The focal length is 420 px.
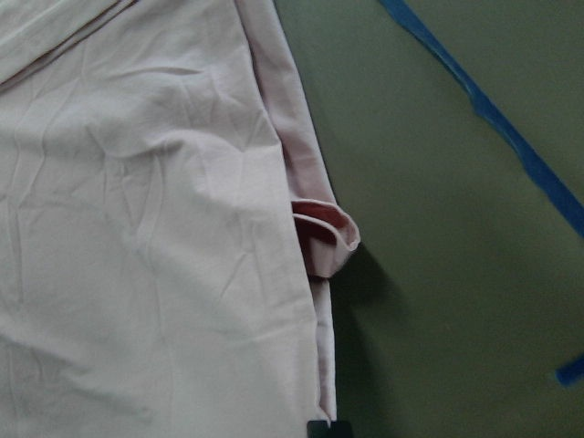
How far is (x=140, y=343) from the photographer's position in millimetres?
270

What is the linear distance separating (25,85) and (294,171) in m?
0.20

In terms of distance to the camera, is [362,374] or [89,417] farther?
[89,417]

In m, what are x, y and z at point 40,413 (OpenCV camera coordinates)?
(-0.177, 0.137, 0.294)

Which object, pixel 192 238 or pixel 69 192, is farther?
pixel 69 192

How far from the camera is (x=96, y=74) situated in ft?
0.88

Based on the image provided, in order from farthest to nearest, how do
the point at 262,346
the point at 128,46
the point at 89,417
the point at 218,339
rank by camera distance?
1. the point at 89,417
2. the point at 128,46
3. the point at 218,339
4. the point at 262,346

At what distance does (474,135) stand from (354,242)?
0.272 ft

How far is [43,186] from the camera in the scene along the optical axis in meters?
0.28

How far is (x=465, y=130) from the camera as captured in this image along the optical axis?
219 millimetres

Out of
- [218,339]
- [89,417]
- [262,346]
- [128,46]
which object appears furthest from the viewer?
[89,417]

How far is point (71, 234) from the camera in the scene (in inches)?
11.15

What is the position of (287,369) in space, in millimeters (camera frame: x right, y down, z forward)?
(-2, 70, 194)

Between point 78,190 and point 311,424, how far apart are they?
214 millimetres

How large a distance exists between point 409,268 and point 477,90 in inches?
3.92

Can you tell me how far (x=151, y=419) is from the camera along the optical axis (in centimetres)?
26.4

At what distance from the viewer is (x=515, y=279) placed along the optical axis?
22.0cm

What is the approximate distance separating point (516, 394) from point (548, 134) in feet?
0.45

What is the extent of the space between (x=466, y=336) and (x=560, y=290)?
0.05 metres

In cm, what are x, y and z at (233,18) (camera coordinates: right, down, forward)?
(-3.5, -11.5, 24.5)

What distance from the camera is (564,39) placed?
0.21m

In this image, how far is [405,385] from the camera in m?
0.24

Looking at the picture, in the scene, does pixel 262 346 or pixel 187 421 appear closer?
pixel 262 346
